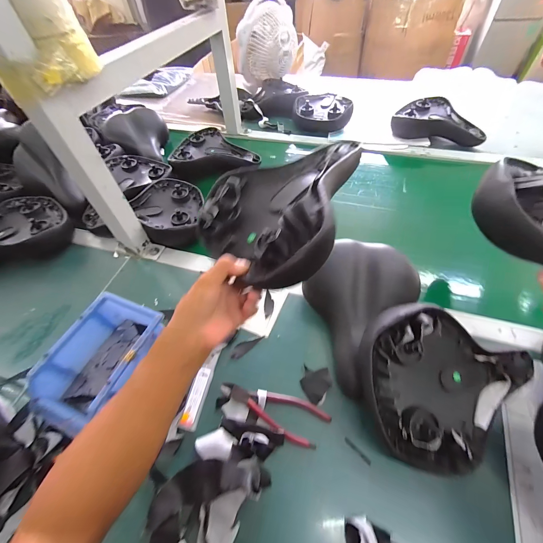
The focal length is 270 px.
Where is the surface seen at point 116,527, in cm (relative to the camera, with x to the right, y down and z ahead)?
(-18.0, 29.8, 31.1)

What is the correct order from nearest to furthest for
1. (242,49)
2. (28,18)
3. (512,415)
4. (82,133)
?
(28,18) < (512,415) < (82,133) < (242,49)

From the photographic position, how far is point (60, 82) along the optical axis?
353 millimetres

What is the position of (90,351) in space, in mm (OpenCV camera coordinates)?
(-292, 129, 431)

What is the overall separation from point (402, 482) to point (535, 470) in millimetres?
176

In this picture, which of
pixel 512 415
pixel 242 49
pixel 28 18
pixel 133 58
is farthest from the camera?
pixel 242 49

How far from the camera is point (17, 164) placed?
29.72 inches

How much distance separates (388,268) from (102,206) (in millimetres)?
510

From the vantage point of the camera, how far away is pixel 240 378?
1.369 ft

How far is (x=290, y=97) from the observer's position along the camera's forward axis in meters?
0.96

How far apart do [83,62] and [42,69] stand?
5.3 cm

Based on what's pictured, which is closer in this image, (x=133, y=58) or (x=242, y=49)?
(x=133, y=58)

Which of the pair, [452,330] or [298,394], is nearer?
[452,330]

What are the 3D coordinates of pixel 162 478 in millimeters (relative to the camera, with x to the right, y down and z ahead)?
(-141, 268, 346)

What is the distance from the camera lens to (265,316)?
0.47 meters

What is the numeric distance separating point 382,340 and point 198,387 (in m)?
0.27

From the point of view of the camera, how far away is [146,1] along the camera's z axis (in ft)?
5.79

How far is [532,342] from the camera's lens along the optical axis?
422 mm

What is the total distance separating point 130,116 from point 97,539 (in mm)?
978

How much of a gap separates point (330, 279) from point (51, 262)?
0.61 metres

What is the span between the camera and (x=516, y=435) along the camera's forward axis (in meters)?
0.35

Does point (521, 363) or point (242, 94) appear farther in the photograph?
point (242, 94)

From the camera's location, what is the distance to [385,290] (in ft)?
1.38
